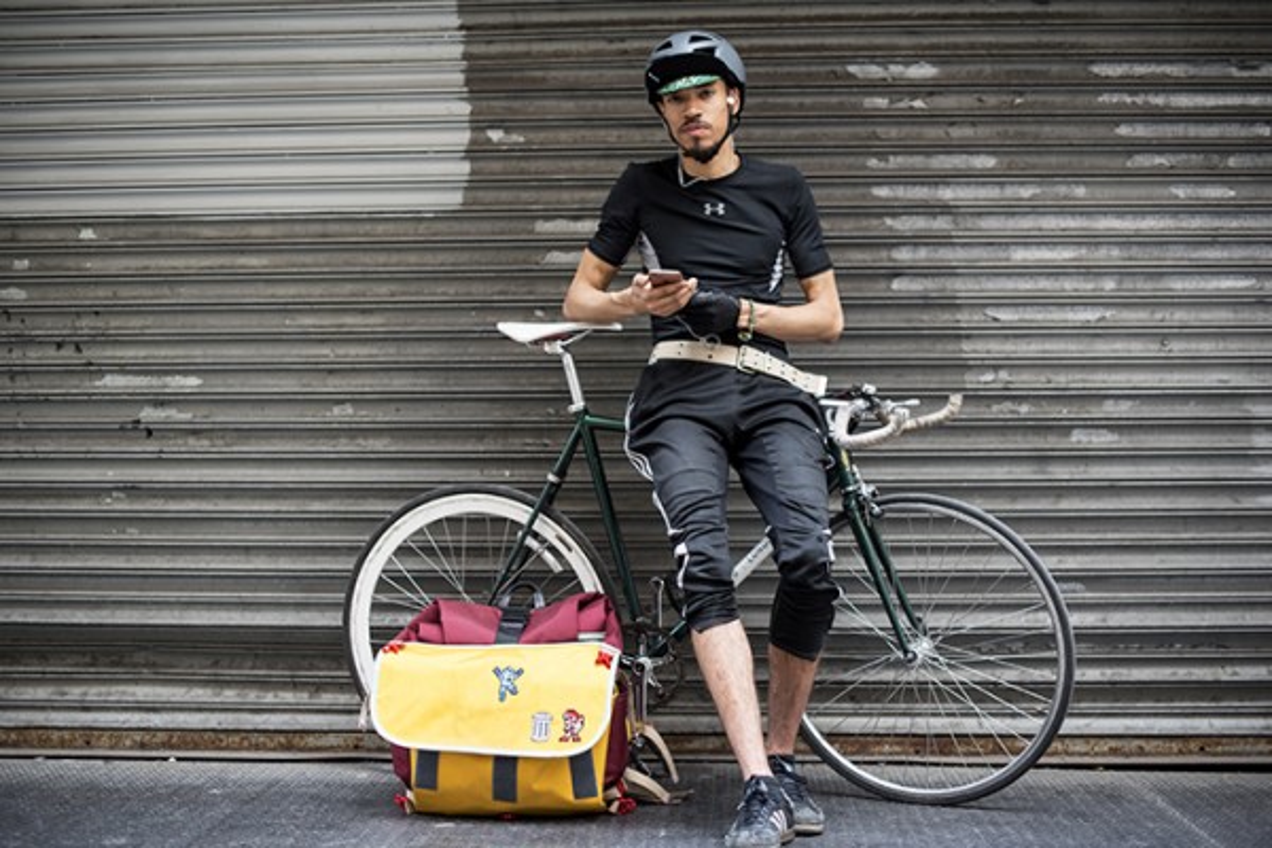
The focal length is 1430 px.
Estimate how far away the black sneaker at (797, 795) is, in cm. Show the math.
Opposite edges: (782, 755), (813, 836)
True size parallel to the image plane ~ 25.3 cm
Size in the image = sqrt((813 - 782)**2 + (836 - 755)**2) = 87 px
Distance = focal length * true size / size in the image = 1430 * 25.3 / 87 = 415.9 cm
